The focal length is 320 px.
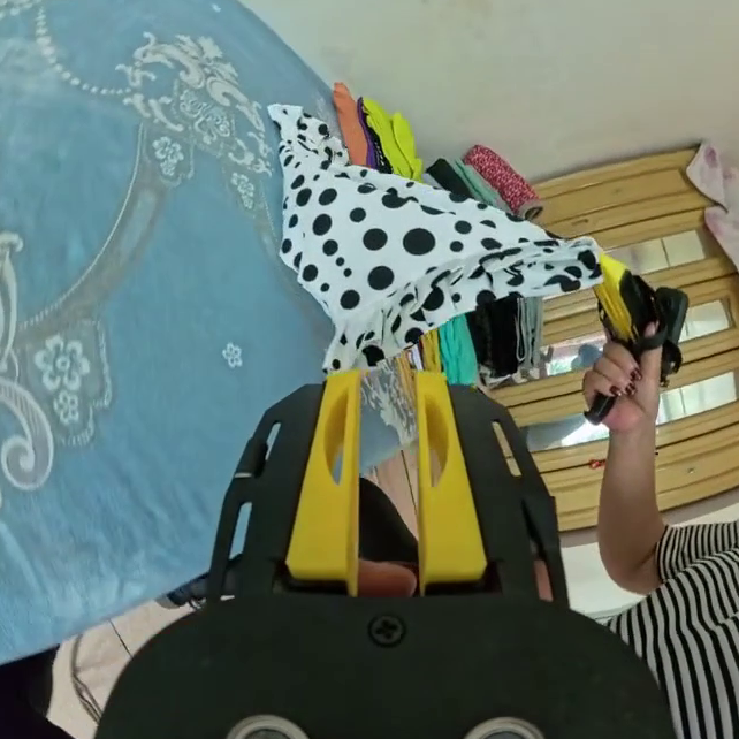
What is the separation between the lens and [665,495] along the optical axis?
49.66 inches

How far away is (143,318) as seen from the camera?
135mm

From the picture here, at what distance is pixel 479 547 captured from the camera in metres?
0.062

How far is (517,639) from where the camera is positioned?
40mm

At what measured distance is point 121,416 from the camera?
12.2cm

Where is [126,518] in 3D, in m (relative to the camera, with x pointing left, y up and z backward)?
(0.115, -0.067, -0.115)

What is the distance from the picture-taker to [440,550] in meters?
0.063

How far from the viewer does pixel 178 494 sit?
139 millimetres

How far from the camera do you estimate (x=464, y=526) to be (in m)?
0.067

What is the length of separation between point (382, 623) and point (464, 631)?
1.5cm

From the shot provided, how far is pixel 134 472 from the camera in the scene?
0.123m

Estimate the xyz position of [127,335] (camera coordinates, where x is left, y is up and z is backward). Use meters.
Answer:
(0.114, 0.017, -0.127)

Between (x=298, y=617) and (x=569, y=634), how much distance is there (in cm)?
5.0

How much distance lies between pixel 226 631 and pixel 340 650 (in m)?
0.021

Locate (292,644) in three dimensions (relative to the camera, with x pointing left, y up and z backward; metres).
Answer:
(0.014, -0.047, -0.043)
